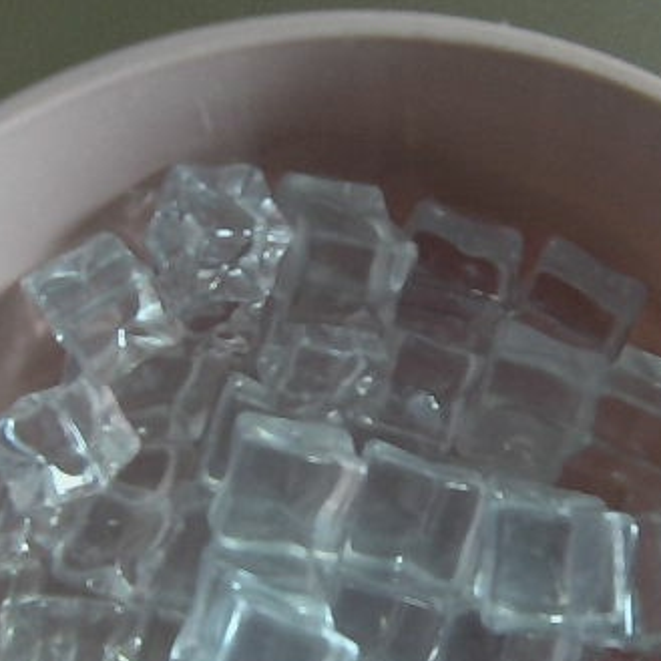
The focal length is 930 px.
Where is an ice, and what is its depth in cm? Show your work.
Pixel: (95, 298)
Endpoints: (69, 252), (137, 363)
Size in the image = sqrt((137 - 69)^2 + (363 - 252)^2) = 130 px
Real size ≈ 2.3 cm
Depth = focal length * real size / size in the image = 930 * 2.3 / 130 = 16.5 cm
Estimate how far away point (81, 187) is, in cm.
15.1
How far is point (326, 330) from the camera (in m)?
0.17
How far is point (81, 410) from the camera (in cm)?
17.0
